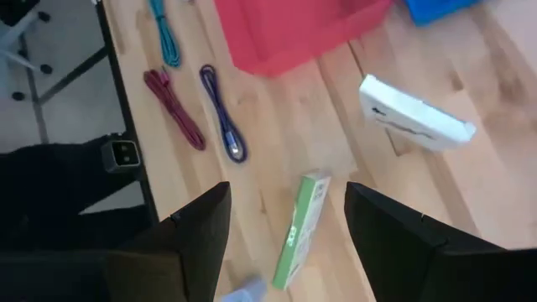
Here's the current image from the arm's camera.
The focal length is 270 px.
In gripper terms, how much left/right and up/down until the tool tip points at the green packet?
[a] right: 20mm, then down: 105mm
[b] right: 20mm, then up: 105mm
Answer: [a]
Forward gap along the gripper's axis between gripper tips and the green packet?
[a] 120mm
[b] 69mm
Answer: [a]
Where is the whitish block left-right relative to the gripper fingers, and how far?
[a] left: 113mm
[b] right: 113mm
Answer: [b]
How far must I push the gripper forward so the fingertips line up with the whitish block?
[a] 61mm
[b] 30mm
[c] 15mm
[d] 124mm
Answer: [d]
